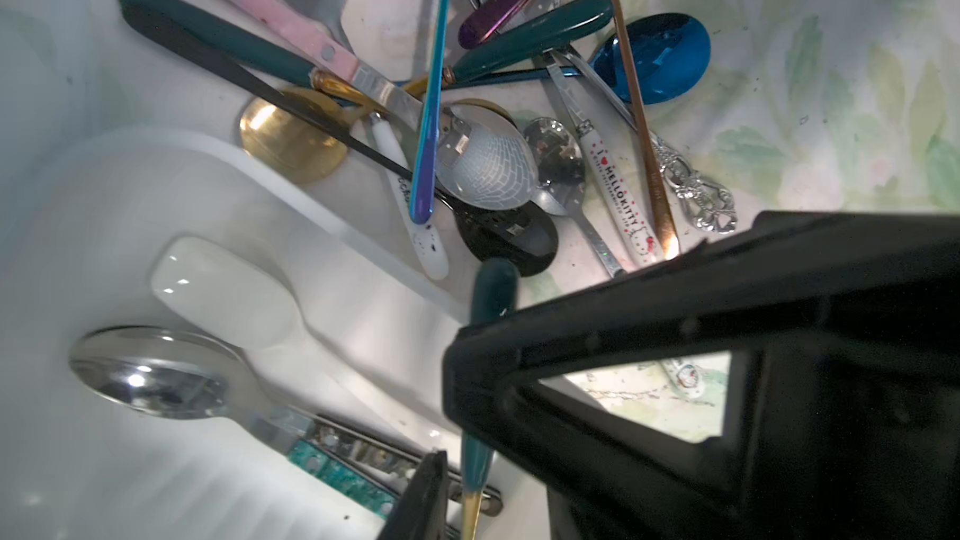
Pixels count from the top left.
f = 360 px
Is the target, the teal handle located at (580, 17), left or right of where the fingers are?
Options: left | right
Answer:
right
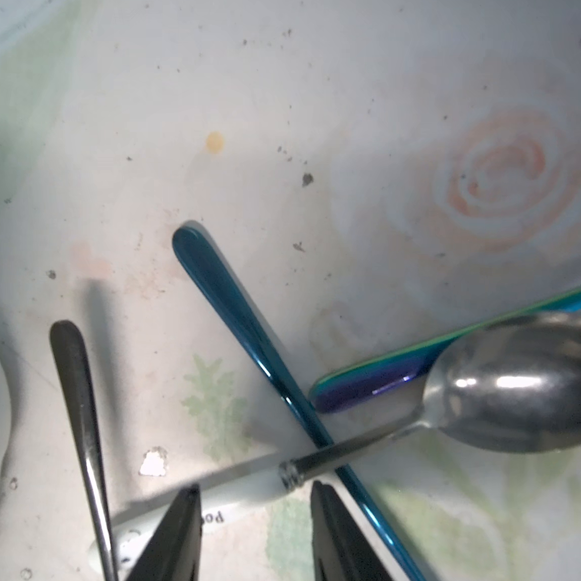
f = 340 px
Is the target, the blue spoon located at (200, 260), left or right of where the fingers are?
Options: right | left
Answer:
left
